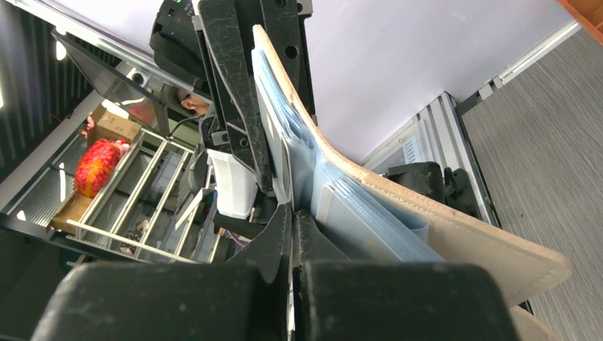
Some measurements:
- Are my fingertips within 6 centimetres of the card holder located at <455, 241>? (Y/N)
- N
